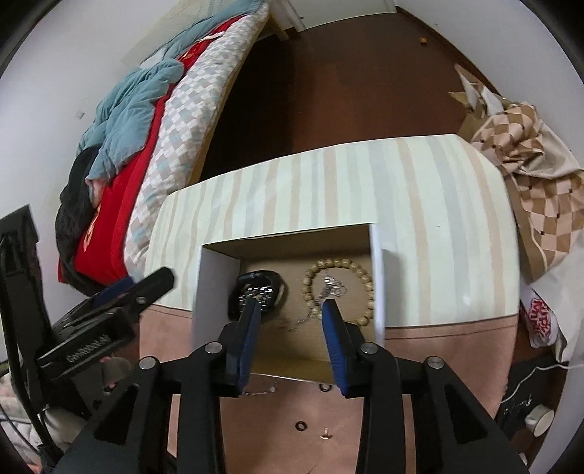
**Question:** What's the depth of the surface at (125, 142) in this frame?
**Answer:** 47.3 cm

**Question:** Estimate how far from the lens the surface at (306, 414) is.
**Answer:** 19.5 cm

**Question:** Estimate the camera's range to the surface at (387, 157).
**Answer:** 23.0 cm

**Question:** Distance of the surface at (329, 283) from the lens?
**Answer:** 22.4 cm

